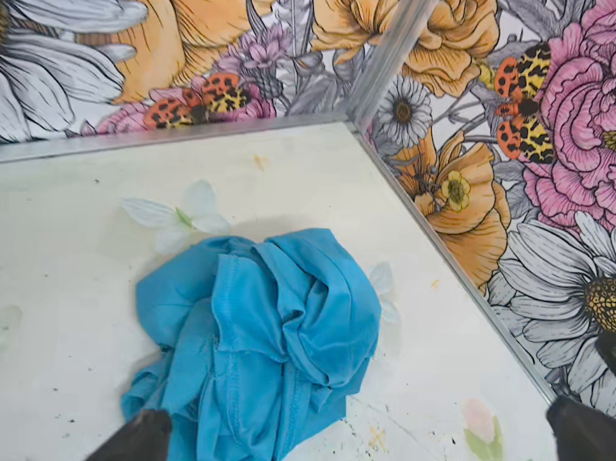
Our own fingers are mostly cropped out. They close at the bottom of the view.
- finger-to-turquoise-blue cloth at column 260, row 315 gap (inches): 12.8
